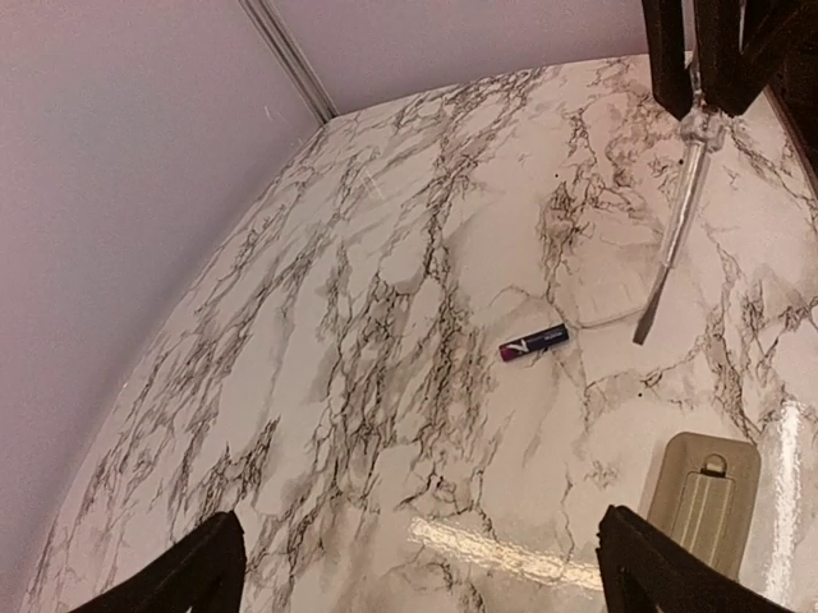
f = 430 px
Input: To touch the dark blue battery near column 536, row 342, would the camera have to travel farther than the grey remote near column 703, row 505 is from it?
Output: yes
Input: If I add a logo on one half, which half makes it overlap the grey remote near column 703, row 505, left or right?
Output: right
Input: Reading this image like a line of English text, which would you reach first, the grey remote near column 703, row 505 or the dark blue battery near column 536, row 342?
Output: the dark blue battery
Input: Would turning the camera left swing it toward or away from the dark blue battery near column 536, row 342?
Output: away from
